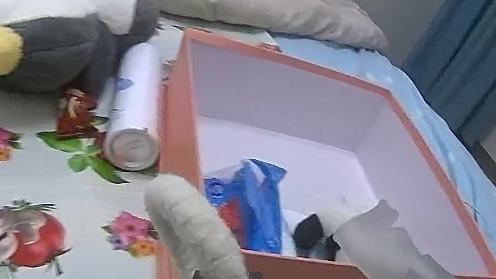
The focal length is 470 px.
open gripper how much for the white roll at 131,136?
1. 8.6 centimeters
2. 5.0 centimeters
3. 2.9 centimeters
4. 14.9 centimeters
2. 5.0 centimeters

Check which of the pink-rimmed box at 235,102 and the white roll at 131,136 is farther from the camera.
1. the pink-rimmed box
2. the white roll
1. the pink-rimmed box

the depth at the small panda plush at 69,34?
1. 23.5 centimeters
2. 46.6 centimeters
2. 46.6 centimeters

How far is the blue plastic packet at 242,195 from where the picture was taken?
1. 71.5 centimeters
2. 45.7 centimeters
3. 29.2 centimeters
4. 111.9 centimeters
2. 45.7 centimeters

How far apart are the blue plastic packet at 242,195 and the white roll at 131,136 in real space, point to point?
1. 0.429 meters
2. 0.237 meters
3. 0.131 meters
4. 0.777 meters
3. 0.131 meters

